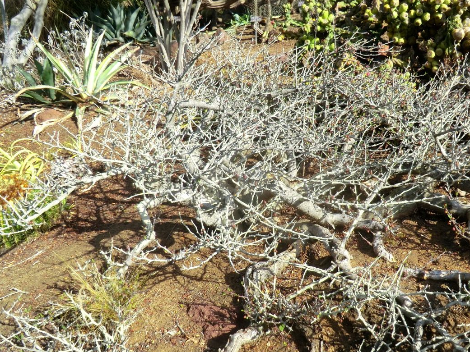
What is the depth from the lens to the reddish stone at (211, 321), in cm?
274.6
